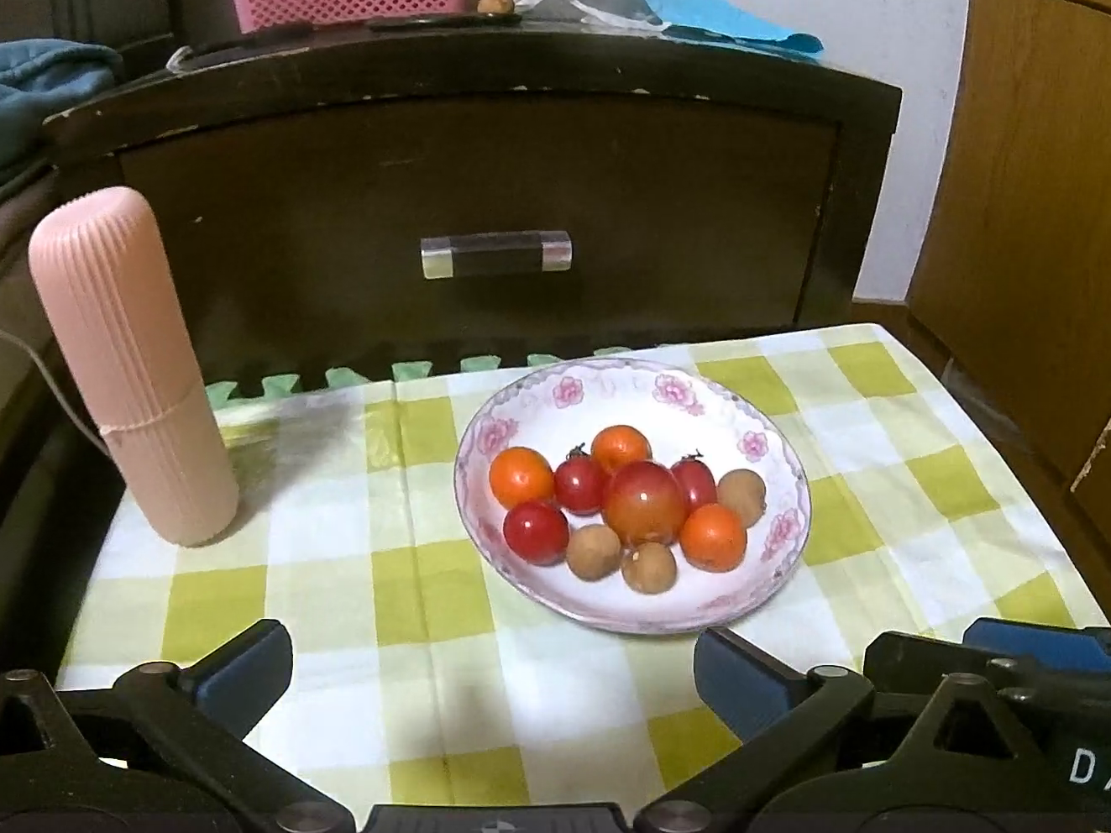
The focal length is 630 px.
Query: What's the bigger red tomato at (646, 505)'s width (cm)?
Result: The true width of the bigger red tomato at (646, 505) is 3.8 cm.
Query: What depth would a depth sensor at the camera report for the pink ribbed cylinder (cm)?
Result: The camera sees the pink ribbed cylinder at a depth of 18.9 cm.
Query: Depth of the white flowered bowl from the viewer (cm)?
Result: The white flowered bowl lies at roughly 35.7 cm from the camera.
